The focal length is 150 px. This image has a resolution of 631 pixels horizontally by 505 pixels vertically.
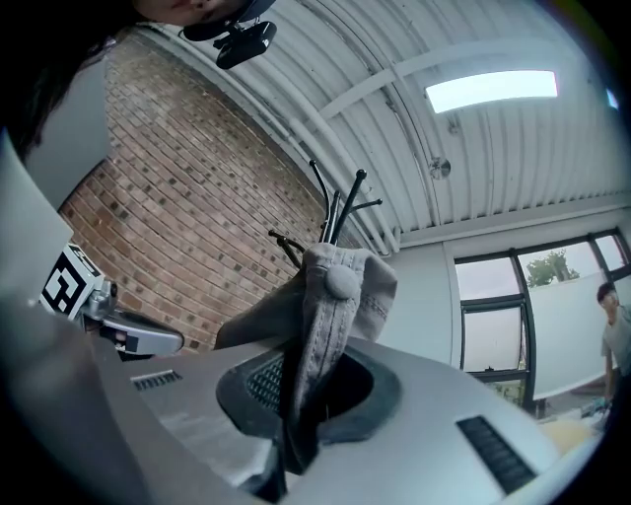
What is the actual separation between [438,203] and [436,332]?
4.979ft

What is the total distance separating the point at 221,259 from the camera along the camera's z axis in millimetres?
732

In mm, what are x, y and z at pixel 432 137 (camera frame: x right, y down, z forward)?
(1079, -1098, 966)

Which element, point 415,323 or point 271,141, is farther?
point 415,323

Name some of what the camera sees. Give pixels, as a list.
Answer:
- grey cap [330, 297]

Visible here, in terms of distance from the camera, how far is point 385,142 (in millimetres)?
1190

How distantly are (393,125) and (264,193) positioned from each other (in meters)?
1.325

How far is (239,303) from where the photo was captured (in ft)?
2.531

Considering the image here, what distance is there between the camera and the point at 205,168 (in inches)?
27.09

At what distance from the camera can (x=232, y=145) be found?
0.819m

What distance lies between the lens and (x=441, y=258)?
1.591 m

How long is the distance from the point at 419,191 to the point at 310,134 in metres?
1.376

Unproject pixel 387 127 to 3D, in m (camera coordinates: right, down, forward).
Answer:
(0.663, -1.189, 1.064)

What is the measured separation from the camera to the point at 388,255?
2.022m

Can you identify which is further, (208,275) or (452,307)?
(452,307)

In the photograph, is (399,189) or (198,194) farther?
(399,189)

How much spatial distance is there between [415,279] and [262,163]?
207.2 cm

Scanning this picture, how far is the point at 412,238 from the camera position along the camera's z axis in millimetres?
1910
